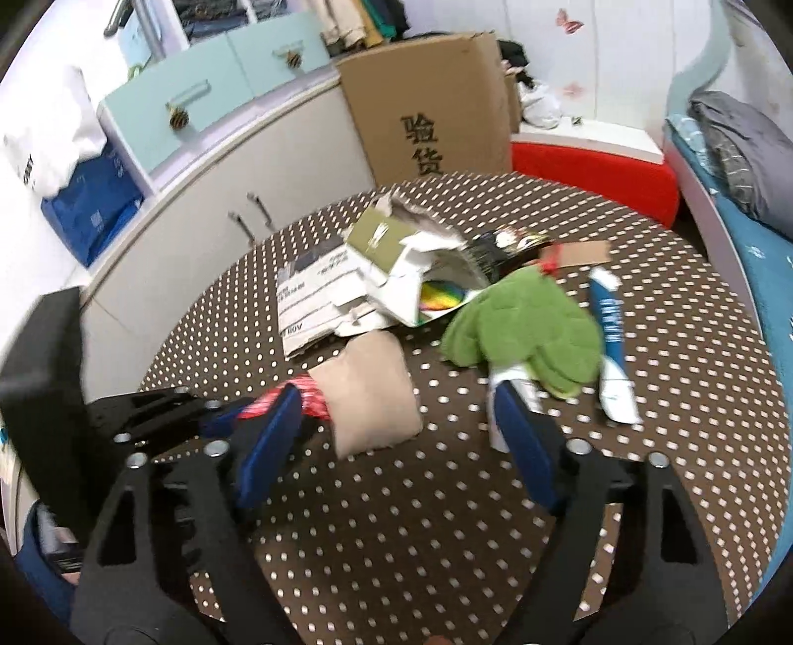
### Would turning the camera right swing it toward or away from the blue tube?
toward

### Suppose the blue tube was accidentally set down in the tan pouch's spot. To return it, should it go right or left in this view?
right

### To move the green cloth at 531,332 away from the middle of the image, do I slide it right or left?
right

